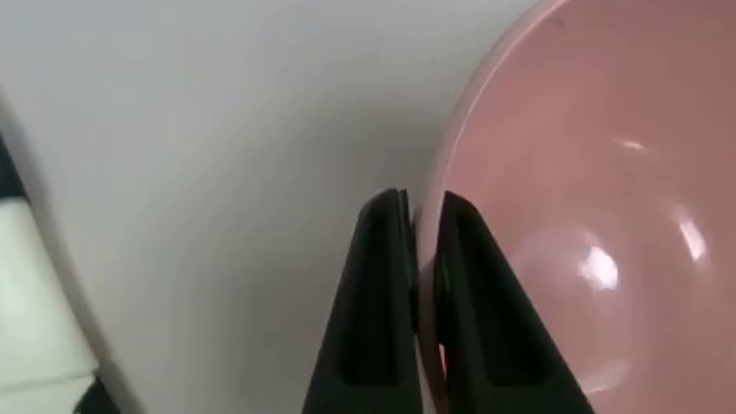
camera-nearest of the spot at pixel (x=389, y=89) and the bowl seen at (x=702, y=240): the bowl seen at (x=702, y=240)
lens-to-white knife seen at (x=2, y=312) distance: 165 millimetres
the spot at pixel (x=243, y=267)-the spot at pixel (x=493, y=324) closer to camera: the spot at pixel (x=493, y=324)
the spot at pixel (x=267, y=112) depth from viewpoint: 205 millimetres
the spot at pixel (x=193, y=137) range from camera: 199 millimetres
